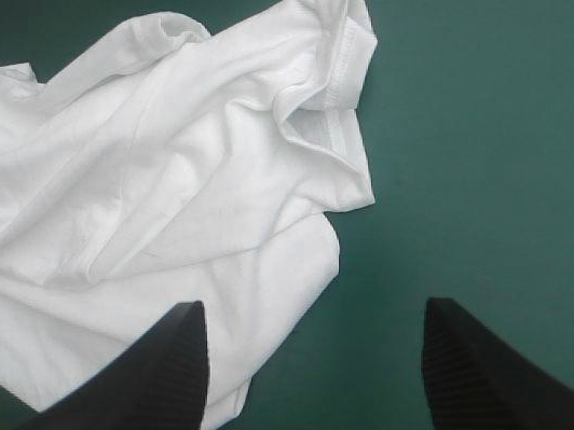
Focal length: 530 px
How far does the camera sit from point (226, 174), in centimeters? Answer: 29.7 cm.
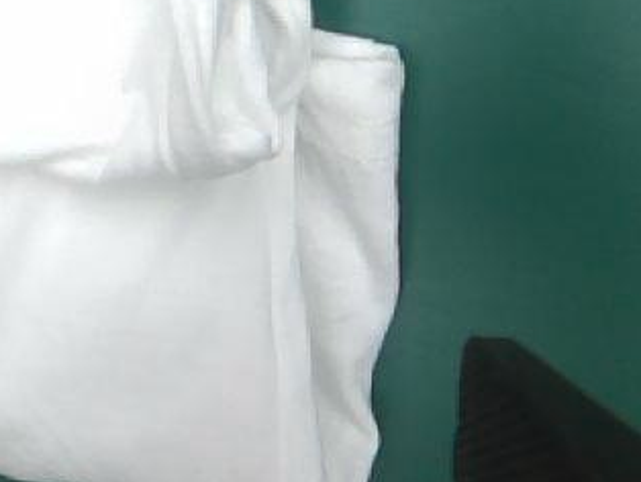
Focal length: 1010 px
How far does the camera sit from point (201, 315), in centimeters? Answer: 20.2 cm.
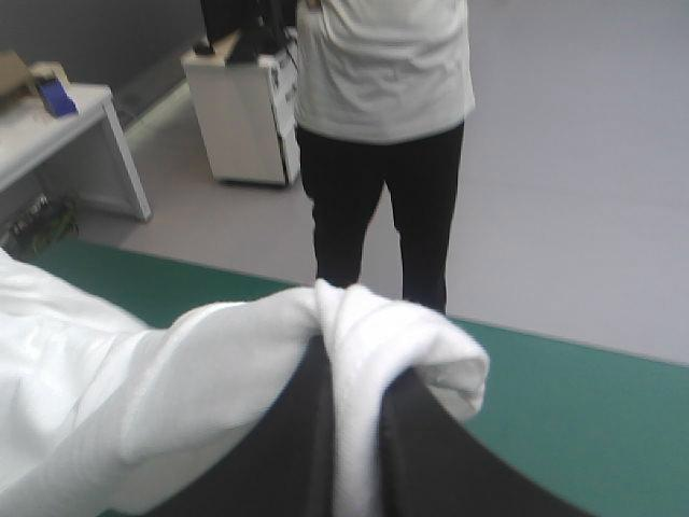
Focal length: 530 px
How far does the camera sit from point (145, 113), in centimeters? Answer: 306.7 cm.
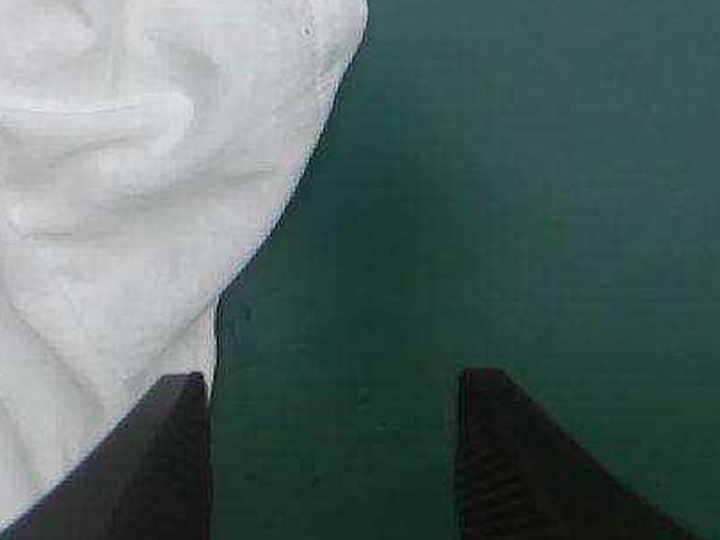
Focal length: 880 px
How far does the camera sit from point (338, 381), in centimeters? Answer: 26.4 cm.
